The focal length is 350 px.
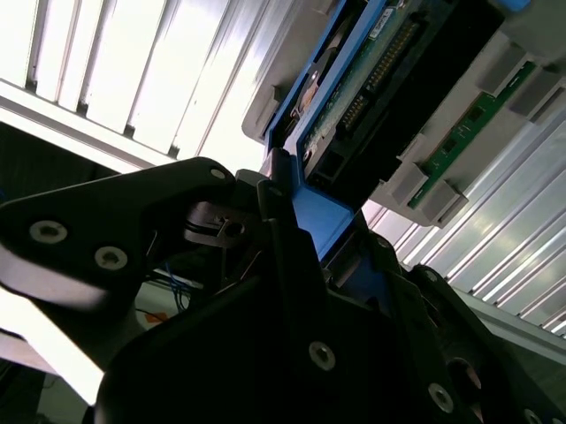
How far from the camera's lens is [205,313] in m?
0.071

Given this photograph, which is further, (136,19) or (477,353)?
(136,19)

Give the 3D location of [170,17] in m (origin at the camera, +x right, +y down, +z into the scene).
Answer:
(-0.081, -0.140, 0.252)

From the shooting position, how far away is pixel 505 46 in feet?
0.841

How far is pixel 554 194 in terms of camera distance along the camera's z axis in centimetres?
32.7

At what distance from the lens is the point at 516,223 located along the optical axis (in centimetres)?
34.4

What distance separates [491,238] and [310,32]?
27.0 cm

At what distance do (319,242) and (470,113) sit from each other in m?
0.209

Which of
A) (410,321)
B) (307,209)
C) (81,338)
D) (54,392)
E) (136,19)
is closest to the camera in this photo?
(81,338)

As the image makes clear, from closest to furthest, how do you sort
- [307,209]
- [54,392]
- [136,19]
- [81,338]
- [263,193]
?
[81,338], [263,193], [307,209], [136,19], [54,392]

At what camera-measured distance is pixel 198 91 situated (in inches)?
11.02

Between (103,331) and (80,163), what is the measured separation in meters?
1.288

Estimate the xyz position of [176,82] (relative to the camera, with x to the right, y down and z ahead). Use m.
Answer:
(-0.084, -0.101, 0.276)

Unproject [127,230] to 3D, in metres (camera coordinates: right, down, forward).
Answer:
(-0.034, 0.005, 0.076)

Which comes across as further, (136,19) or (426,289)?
(136,19)

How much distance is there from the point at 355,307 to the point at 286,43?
22.2 cm

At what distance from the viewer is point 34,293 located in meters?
0.066

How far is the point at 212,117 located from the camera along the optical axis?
0.955ft

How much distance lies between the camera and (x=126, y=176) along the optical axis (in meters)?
0.093

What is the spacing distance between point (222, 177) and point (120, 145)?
0.233 m

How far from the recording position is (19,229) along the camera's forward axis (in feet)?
0.215

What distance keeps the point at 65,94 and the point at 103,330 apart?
0.281 meters

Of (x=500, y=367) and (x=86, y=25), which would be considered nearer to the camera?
(x=500, y=367)
